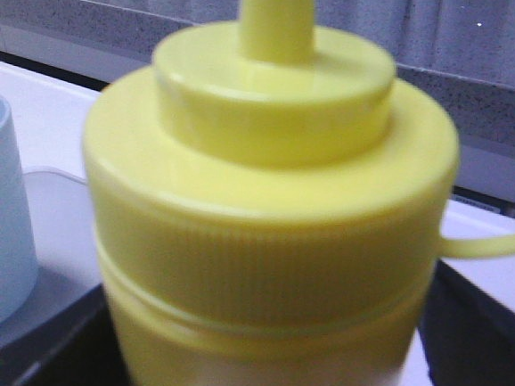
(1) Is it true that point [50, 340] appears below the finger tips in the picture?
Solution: Yes.
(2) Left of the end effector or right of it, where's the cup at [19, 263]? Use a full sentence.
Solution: From the hand's current position, the cup at [19, 263] is to the left.
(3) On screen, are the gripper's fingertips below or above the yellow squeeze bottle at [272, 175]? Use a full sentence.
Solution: In the picture, the gripper's fingertips are below the yellow squeeze bottle at [272, 175].
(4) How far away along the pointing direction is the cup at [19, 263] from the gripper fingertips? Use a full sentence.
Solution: The gripper's remaining advance to be level with the cup at [19, 263] is 2.3 in.
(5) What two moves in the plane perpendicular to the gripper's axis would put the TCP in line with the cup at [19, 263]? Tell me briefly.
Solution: You'd move 4.4 in left and 1.1 in down.
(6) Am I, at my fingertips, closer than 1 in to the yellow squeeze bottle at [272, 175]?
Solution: No.
